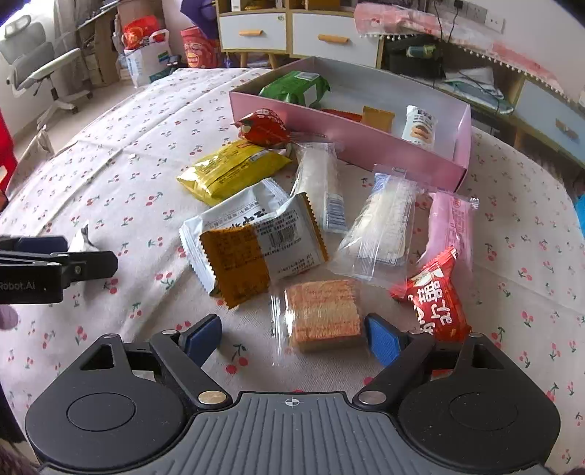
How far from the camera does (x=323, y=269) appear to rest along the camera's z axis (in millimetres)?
179

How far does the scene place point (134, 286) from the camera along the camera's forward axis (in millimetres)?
168

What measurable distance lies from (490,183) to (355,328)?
0.818 feet

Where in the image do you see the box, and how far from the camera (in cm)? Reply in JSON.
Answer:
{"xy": [350, 139], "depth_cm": 22.7}

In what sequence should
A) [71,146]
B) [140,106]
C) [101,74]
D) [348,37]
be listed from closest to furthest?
[71,146] → [140,106] → [348,37] → [101,74]

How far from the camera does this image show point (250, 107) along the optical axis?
0.257 metres

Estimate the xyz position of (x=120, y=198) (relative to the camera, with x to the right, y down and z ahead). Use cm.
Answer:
(-16.9, -5.4, 22.5)

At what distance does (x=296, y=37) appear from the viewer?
85.4 centimetres

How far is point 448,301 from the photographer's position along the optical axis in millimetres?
132

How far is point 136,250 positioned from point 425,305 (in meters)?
0.203

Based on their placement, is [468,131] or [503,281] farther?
[468,131]

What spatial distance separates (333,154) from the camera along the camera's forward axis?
0.223 metres

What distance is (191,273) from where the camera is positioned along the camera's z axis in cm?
17.6

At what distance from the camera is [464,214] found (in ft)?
0.588

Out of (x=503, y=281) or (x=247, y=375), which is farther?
(x=503, y=281)

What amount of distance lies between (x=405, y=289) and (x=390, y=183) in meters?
0.088

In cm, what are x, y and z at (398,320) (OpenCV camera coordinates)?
(6.6, 4.2, 15.8)

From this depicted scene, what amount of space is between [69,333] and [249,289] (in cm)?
14.4
